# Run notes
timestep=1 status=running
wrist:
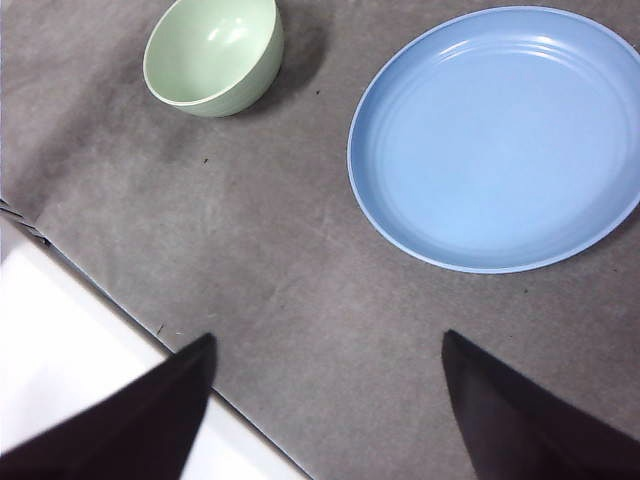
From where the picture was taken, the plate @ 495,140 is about thirty-three centimetres away.
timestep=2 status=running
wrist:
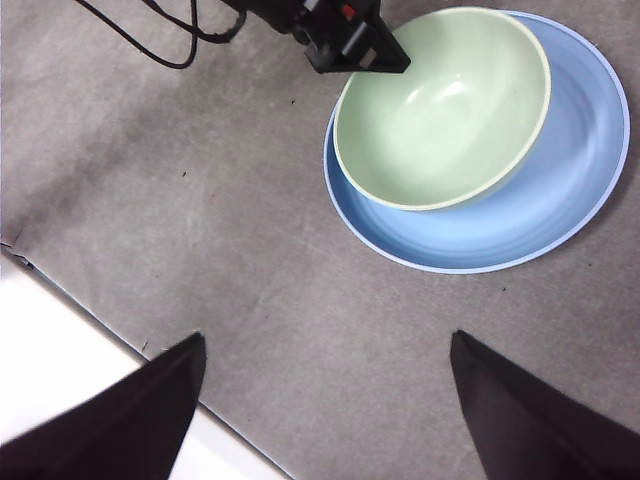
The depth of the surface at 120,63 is fifty-one centimetres.
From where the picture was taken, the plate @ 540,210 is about thirty centimetres away.
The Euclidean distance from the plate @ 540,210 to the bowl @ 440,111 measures eleven centimetres.
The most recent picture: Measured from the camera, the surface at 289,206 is thirty-eight centimetres away.
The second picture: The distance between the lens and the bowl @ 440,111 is thirty-five centimetres.
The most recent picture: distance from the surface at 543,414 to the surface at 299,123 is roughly thirty-five centimetres
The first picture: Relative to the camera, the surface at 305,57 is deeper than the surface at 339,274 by eight centimetres.
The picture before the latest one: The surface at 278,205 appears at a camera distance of thirty-eight centimetres.
